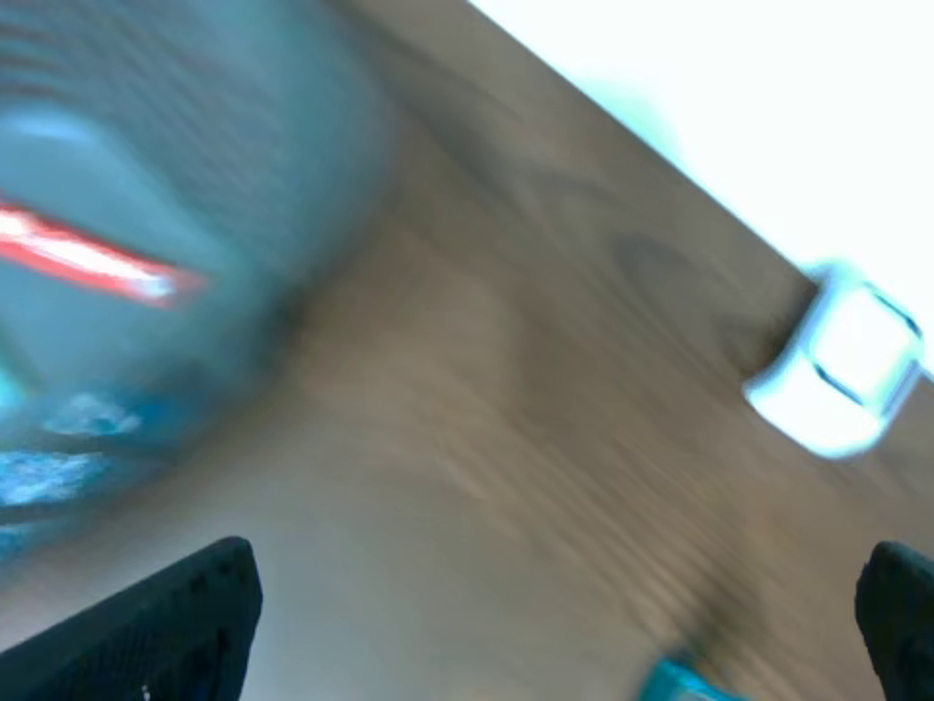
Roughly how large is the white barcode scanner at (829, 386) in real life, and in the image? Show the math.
Actual span ≈ 13.6 cm
Endpoints: (793, 439), (890, 300)
Span in the image = √((890 - 793)² + (439 - 300)²) = 169 px
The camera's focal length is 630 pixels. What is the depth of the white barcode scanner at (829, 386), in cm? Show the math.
Depth = focal length · actual span / span in the image = 630 · 13.6 / 169 = 50.7 cm
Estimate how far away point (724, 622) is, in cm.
48.7
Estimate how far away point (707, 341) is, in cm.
54.7
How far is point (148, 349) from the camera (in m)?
0.39
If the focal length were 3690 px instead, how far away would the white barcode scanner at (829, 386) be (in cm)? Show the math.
Depth = focal length · actual span / span in the image = 3690 · 13.6 / 169 = 296.9 cm
